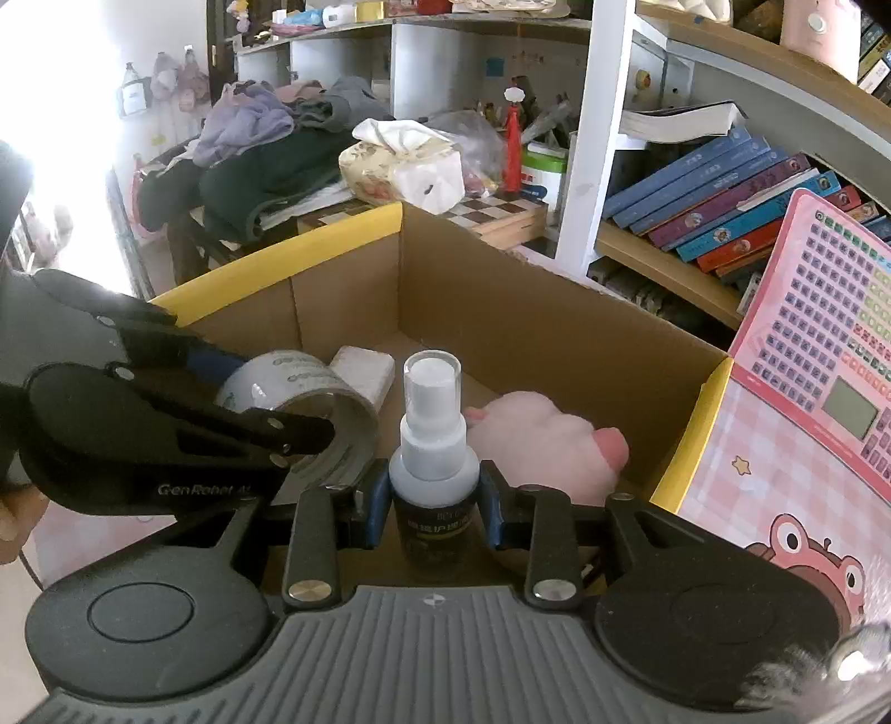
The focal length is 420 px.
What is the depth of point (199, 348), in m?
0.172
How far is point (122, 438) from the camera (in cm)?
8.7
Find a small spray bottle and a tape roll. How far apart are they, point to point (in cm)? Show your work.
Small spray bottle: pixel (434, 471), depth ≈ 11.4 cm
Tape roll: pixel (289, 380), depth ≈ 17.8 cm
Offset across the image ≈ 6.7 cm
Depth offset = 17.8 − 11.4 = 6.4 cm
Straight-line distance = √(offset across the image² + depth offset²) = √(6.7² + 6.4²) = 9.3 cm
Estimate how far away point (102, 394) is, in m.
0.095
